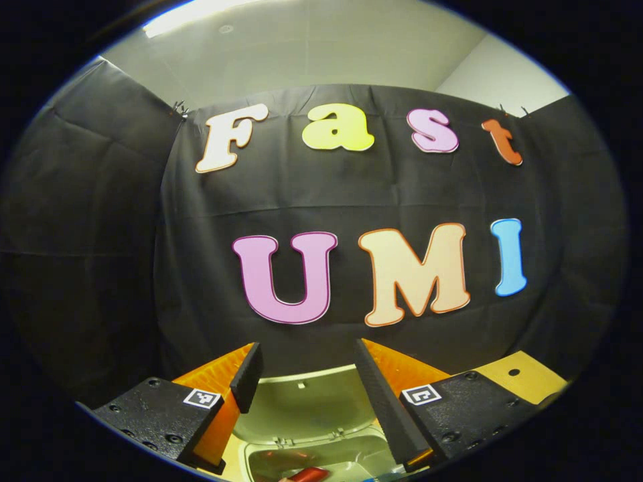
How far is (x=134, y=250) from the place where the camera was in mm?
496

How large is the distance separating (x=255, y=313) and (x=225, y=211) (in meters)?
0.352

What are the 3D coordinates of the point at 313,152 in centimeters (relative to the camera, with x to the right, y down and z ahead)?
(-1.9, -30.0, 58.9)

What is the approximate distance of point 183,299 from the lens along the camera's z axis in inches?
22.73

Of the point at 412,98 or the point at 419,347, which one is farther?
the point at 412,98

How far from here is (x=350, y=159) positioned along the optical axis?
580mm

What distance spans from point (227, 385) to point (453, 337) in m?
0.700

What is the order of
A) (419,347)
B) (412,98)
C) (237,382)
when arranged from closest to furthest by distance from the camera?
(237,382)
(419,347)
(412,98)

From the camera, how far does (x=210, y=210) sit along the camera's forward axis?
587mm

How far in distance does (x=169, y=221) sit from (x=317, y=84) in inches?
32.03

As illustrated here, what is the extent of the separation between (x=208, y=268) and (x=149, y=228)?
0.969 ft

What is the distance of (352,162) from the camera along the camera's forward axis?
57.9cm

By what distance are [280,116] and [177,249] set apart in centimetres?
61.7

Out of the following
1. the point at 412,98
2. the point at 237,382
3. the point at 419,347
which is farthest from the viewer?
the point at 412,98

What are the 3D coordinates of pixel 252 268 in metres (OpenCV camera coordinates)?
(-0.190, 0.085, 0.563)

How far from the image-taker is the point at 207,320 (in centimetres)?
56.9

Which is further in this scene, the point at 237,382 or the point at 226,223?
the point at 226,223

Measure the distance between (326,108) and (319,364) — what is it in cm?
95.1

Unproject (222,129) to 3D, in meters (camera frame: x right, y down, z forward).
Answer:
(-0.352, -0.466, 0.622)

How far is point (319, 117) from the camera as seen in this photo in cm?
61.3

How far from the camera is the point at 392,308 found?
1.752 ft

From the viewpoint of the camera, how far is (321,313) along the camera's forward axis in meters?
0.543
